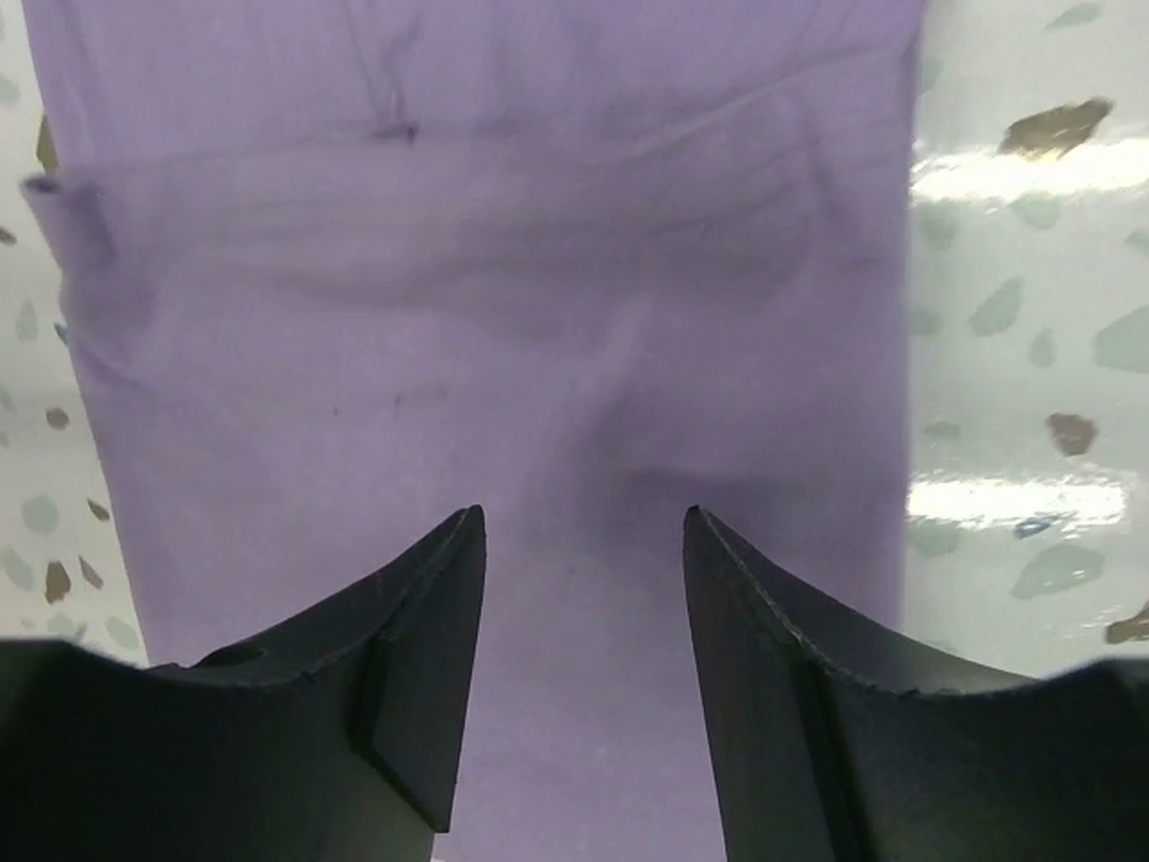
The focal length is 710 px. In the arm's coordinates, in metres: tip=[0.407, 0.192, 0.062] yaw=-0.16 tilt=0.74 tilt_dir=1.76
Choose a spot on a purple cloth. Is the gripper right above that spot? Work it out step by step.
Purple cloth: at (593, 309)
Spot straight below the gripper: (637, 475)
Offset right in the image ≈ -0.011 m
Offset up in the image ≈ 0.045 m
Image right, in the arm's axes = (cos(yaw), sin(yaw)) = (cos(-0.16), sin(-0.16)) = (0.987, -0.159)
Image up, in the arm's axes = (-sin(yaw), cos(yaw)) = (0.159, 0.987)
Move = offset right × image right + offset up × image up = -0.011 × (0.987, -0.159) + 0.045 × (0.159, 0.987) = (-0.004, 0.046) m
Target = tip + move = (0.407, 0.192) + (-0.004, 0.046) = (0.403, 0.238) m
Distance to move = √((-0.004)² + 0.046²) = 0.046 m
Lined up (within 0.02 m)? 0.046 ≥ 0.02, so no
